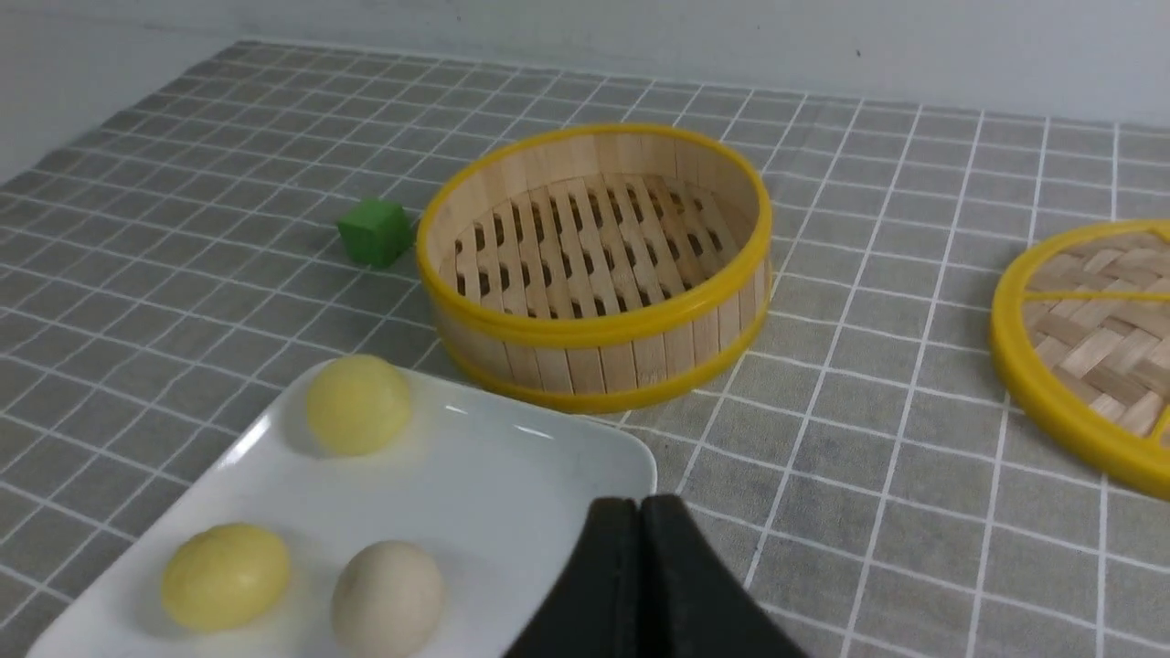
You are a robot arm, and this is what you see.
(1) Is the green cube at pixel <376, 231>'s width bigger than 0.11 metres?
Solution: no
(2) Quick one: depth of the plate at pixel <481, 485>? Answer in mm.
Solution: 441 millimetres
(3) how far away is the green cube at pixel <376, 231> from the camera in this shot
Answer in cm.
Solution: 59.0 centimetres
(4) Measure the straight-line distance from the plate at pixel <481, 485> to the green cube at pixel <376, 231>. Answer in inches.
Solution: 9.3 inches
